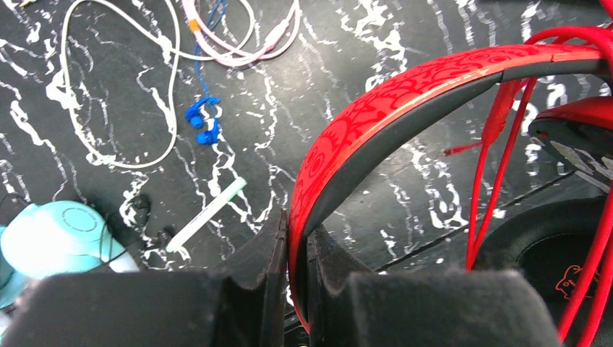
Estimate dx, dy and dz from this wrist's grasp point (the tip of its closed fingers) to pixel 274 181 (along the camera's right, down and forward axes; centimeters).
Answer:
(-2.9, -1.1, 21.9)

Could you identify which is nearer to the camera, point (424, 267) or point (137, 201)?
point (137, 201)

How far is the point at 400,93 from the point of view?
0.099 m

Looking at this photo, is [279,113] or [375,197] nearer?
[279,113]

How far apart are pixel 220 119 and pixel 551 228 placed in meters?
0.307

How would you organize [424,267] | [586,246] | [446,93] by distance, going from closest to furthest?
[446,93]
[586,246]
[424,267]

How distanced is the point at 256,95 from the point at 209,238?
0.178 m

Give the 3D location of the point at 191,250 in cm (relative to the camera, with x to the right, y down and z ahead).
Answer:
(-13.2, 8.9, 37.6)

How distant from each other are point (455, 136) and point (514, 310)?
15.05 inches

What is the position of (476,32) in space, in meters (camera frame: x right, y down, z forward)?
(0.200, -0.165, 0.353)

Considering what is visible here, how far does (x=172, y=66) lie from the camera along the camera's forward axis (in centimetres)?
34.0

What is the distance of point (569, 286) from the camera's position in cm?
15.4

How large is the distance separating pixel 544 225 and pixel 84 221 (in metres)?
0.388

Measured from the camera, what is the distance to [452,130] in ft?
1.214

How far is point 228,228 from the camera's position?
37.4 cm

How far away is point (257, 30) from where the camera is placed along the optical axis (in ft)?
1.110

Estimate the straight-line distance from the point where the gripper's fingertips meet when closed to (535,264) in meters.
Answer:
0.129

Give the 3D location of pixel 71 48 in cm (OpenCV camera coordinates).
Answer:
(-24.6, -13.7, 33.1)

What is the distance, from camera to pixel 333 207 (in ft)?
0.357

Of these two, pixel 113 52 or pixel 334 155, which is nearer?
pixel 334 155

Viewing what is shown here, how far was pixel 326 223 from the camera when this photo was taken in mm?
380

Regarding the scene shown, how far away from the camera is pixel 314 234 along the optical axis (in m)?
0.106

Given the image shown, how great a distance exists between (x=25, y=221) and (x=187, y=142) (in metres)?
0.168

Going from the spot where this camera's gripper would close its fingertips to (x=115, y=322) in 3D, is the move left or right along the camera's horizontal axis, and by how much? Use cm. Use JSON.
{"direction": "left", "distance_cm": 1.6}

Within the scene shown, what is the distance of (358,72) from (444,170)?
0.158m

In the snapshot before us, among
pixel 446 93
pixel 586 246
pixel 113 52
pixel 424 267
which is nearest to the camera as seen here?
pixel 446 93

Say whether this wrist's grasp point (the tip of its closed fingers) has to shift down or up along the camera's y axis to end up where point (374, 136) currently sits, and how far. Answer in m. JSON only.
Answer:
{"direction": "up", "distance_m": 0.030}
